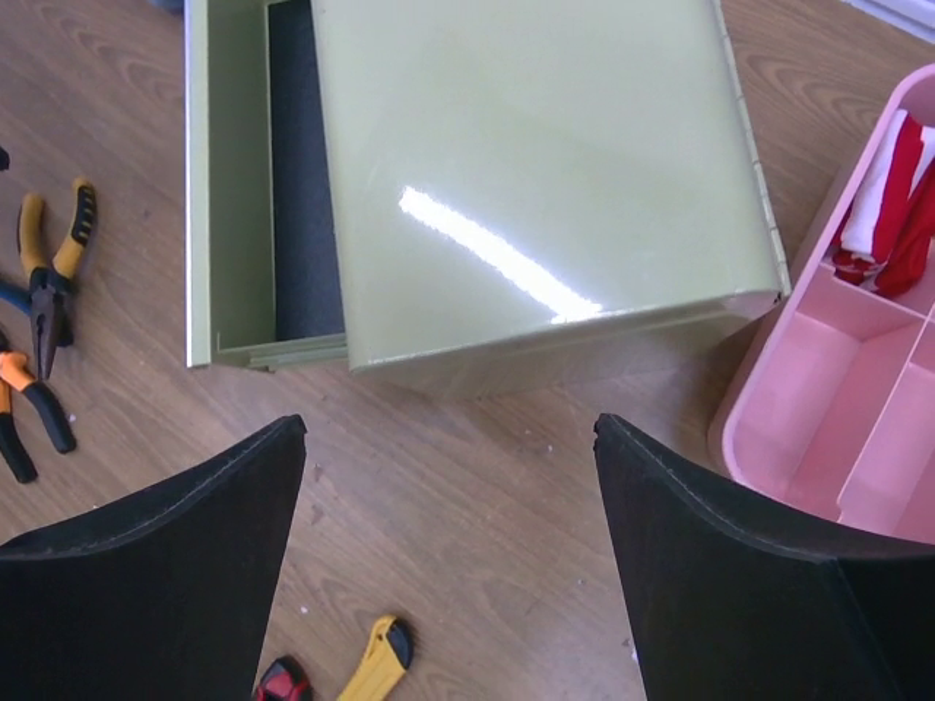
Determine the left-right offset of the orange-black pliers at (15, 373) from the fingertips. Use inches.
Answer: left: 13.4 inches
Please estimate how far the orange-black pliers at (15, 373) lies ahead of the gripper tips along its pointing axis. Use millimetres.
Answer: about 188 millimetres
